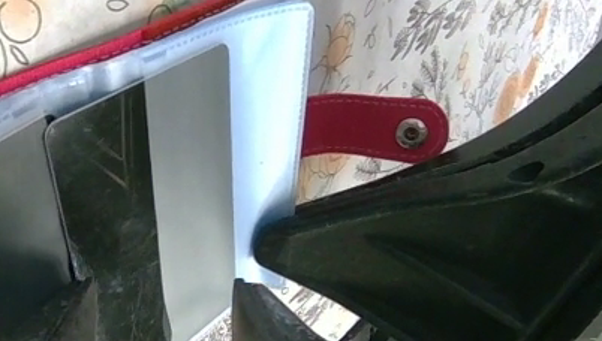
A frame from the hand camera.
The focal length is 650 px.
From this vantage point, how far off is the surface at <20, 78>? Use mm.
118 mm.
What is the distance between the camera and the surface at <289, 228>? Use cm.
19.8 cm.
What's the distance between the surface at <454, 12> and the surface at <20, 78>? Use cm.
23.3 cm.
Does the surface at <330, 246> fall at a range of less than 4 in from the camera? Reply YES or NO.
NO.
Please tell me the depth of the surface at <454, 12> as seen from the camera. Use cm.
31.1 cm.
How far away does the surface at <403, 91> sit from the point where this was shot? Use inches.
11.4 in.
